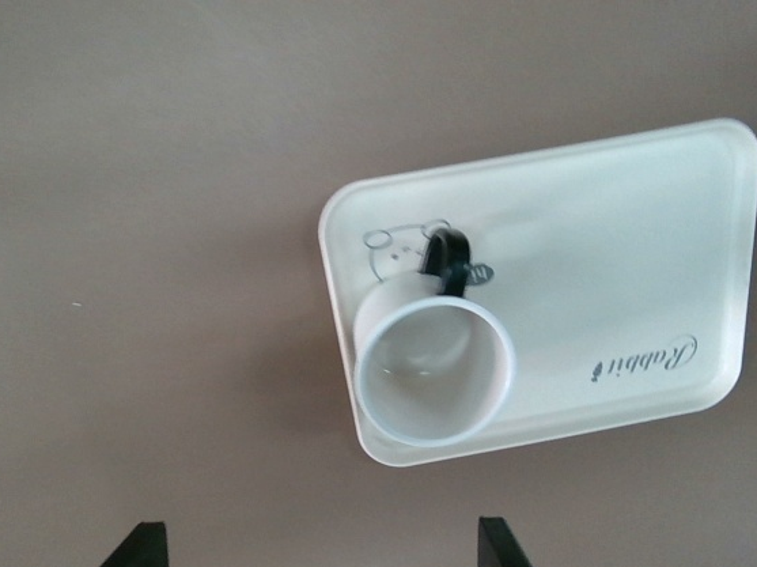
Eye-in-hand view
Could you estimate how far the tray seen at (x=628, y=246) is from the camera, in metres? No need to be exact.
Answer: That's 0.38 metres.
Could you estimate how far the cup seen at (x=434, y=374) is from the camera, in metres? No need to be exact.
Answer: That's 0.40 metres.
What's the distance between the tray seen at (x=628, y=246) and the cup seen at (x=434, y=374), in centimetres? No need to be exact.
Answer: Roughly 17 centimetres in a straight line.
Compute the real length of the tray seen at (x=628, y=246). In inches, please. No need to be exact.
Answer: I'd put the tray seen at (x=628, y=246) at 12 inches.
